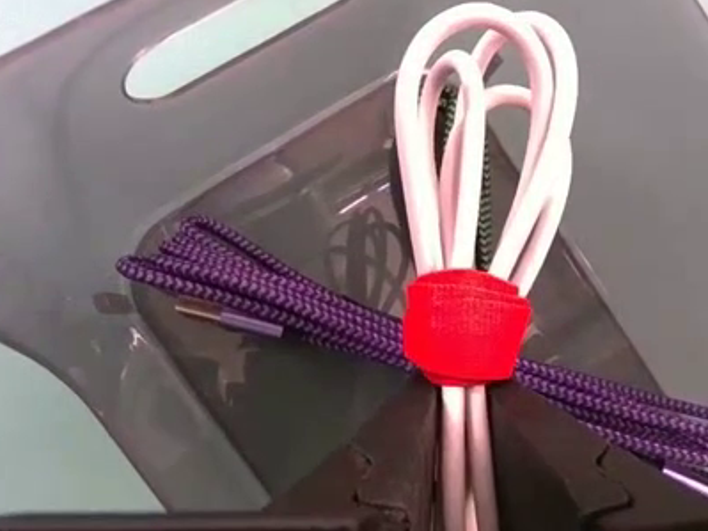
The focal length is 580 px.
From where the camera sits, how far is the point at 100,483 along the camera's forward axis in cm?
18.2

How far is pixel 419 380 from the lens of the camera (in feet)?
0.319

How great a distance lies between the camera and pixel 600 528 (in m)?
0.054

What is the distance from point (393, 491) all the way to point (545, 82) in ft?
0.281

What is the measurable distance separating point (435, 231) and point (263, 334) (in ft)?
0.328

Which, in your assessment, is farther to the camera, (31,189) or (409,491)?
(31,189)

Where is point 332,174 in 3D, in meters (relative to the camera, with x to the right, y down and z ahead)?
(-0.007, -0.032, 0.207)

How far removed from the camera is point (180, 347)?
7.51 inches

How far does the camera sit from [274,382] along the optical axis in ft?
0.637

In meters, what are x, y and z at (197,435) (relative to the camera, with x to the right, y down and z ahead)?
(-0.050, 0.056, 0.189)

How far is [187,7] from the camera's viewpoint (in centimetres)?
20.9

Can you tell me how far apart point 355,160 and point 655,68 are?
0.125m

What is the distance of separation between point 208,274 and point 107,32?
0.091 metres

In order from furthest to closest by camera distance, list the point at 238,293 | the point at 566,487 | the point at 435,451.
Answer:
the point at 238,293, the point at 435,451, the point at 566,487

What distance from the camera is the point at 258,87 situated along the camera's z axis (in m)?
0.210

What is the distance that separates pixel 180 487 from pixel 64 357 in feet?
0.177

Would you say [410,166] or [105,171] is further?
[105,171]

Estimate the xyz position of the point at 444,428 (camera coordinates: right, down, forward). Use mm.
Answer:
(15, 27, 93)

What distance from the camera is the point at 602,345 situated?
203mm

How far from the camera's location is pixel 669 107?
0.217 m

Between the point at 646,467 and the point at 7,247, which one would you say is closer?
the point at 646,467

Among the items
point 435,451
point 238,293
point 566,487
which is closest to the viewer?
point 566,487

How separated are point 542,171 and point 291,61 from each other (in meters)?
0.133
